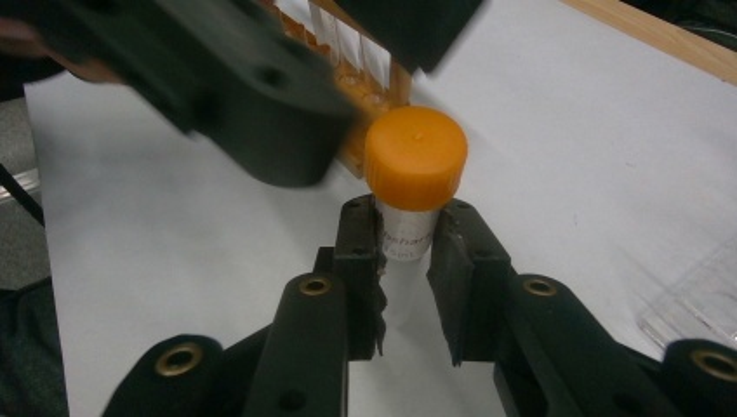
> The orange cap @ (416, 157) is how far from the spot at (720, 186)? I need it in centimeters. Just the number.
29.3
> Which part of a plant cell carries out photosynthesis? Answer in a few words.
The chloroplast
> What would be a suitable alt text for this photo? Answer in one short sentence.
Dark gripper jaws hold a small labelled container with an orange lid above a white surface.
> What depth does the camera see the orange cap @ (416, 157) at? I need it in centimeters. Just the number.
6.2
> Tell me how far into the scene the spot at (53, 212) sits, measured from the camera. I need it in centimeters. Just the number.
24.2
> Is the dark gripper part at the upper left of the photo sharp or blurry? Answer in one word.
Blurry
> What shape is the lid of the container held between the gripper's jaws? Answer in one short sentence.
The lid is a short cylinder with a round top.
